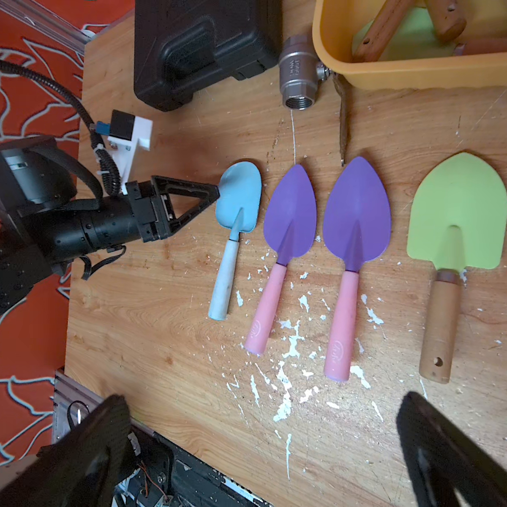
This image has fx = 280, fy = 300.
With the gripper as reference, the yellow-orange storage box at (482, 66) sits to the right.
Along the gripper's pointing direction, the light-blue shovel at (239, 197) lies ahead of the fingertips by 12.5 inches.
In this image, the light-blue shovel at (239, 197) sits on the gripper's left.
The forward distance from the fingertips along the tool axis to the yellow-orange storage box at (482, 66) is 6.8 inches.
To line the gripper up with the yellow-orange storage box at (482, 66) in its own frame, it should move 6.0 inches to the right and 4.1 inches up.
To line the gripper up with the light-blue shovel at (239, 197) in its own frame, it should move 1.5 inches to the left and 1.2 inches down.
